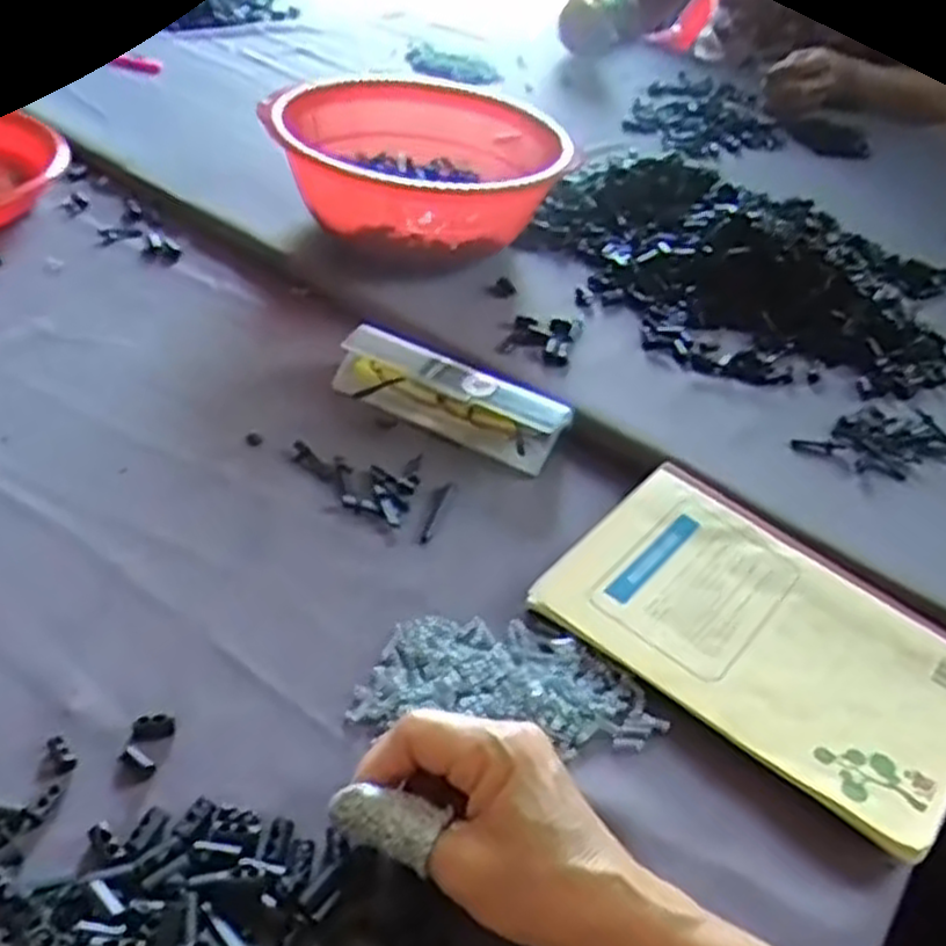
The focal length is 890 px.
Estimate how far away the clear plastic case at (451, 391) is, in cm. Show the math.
Endpoints: (340, 346), (556, 441)
Real size: about 15.1 cm
Size in pixels = sqrt((556 - 340)^2 + (441 - 346)^2) = 236 px
Distance from the camera = focal length * real size / size in pixels = 890 * 15.1 / 236 = 56.9 cm
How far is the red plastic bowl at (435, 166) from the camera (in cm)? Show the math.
Endpoints: (262, 125), (573, 143)
Real size: about 25.8 cm
Size in pixels = sqrt((573 - 262)^2 + (143 - 125)^2) = 312 px
Distance from the camera = focal length * real size / size in pixels = 890 * 25.8 / 312 = 73.6 cm
